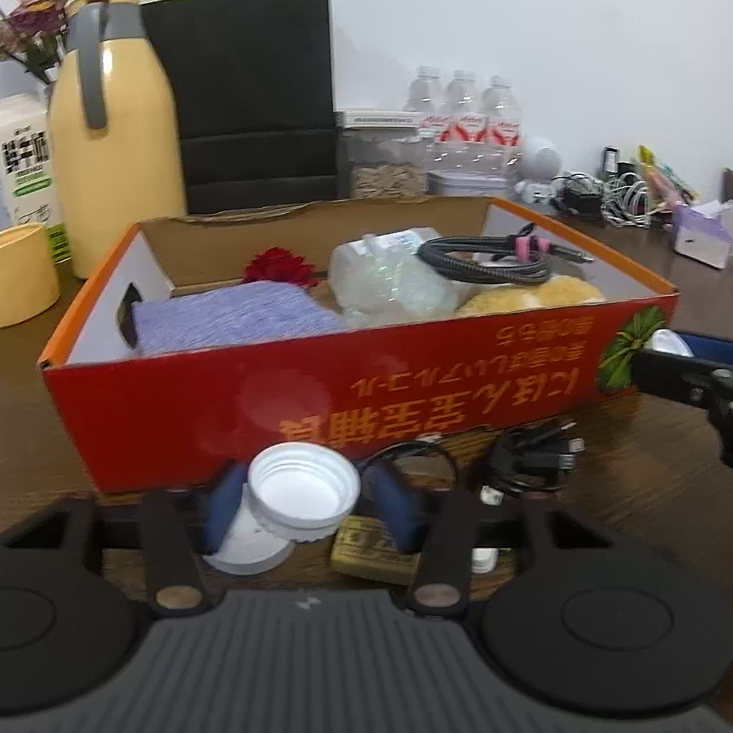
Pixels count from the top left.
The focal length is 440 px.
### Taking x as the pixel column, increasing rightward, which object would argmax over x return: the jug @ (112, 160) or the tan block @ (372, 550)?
The tan block

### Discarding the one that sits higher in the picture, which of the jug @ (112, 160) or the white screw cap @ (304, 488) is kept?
The white screw cap

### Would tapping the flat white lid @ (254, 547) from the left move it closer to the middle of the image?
Yes

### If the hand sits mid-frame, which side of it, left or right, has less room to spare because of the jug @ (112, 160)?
Left

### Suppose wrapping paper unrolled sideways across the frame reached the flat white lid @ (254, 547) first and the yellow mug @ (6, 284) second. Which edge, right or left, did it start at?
Right

